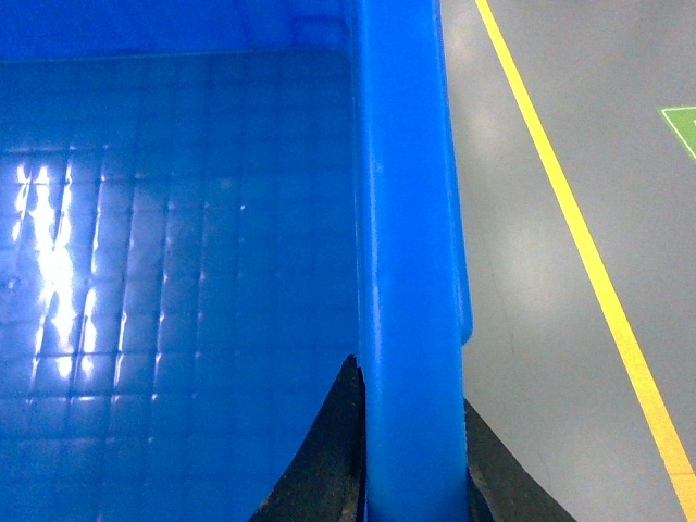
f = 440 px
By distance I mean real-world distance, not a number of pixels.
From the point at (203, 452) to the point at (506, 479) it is 8 inches.
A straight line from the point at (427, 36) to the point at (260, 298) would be 7 inches long.
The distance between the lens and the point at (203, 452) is 9 inches.
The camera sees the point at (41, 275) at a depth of 10 inches.
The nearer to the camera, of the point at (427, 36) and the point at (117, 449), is the point at (427, 36).
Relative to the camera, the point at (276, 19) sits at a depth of 10 inches.
